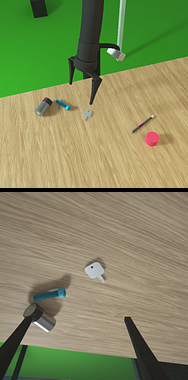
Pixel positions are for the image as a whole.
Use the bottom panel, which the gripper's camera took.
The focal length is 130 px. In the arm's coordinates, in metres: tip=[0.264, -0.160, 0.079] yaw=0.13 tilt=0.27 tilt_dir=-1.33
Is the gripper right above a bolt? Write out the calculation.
Bolt: pixel (50, 295)
Spot straight below the gripper: (80, 273)
Gap right in the image ≈ -0.053 m
Gap up in the image ≈ -0.037 m
Image right, in the arm's axes = (cos(yaw), sin(yaw)) = (cos(0.13), sin(0.13)) = (0.992, 0.130)
Image up, in the arm's axes = (-sin(yaw), cos(yaw)) = (-0.130, 0.992)
Move = gap right × image right + gap up × image up = -0.053 × (0.992, 0.130) + (-0.037) × (-0.130, 0.992) = (-0.048, -0.044) m
New position = tip + move = (0.264, -0.160) + (-0.048, -0.044) = (0.216, -0.204) m
Distance to move = √((-0.048)² + (-0.044)²) = 0.065 m
Lined up (within 0.02 m)? 0.065 ≥ 0.02, so no
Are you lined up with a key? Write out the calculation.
Key: pixel (95, 271)
Spot straight below the gripper: (80, 273)
Gap right in the image ≈ 0.025 m
Gap up in the image ≈ 0.007 m
Image right, in the arm's axes = (cos(yaw), sin(yaw)) = (cos(0.13), sin(0.13)) = (0.992, 0.130)
Image up, in the arm's axes = (-sin(yaw), cos(yaw)) = (-0.130, 0.992)
Move = gap right × image right + gap up × image up = 0.025 × (0.992, 0.130) + 0.007 × (-0.130, 0.992) = (0.024, 0.010) m
New position = tip + move = (0.264, -0.160) + (0.024, 0.010) = (0.288, -0.150) m
Distance to move = √(0.024² + 0.010²) = 0.026 m
Lined up (within 0.02 m)? 0.026 ≥ 0.02, so no
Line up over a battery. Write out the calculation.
Battery: pixel (40, 317)
Spot straight below the gripper: (80, 273)
Gap right in the image ≈ -0.079 m
Gap up in the image ≈ -0.086 m
Image right, in the arm's axes = (cos(yaw), sin(yaw)) = (cos(0.13), sin(0.13)) = (0.992, 0.130)
Image up, in the arm's axes = (-sin(yaw), cos(yaw)) = (-0.130, 0.992)
Move = gap right × image right + gap up × image up = -0.079 × (0.992, 0.130) + (-0.086) × (-0.130, 0.992) = (-0.067, -0.096) m
New position = tip + move = (0.264, -0.160) + (-0.067, -0.096) = (0.197, -0.256) m
Distance to move = √((-0.067)² + (-0.096)²) = 0.117 m
Lined up before moving (within 0.02 m)? 0.117 ≥ 0.02, so no
